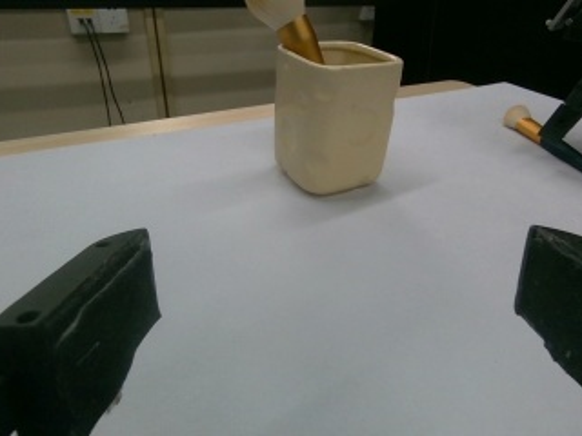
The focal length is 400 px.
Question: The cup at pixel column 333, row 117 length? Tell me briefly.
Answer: 13.6 cm end to end.

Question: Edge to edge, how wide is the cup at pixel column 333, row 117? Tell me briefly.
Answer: 9.6 cm

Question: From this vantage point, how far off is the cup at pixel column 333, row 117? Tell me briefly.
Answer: It's about 29.2 cm away.

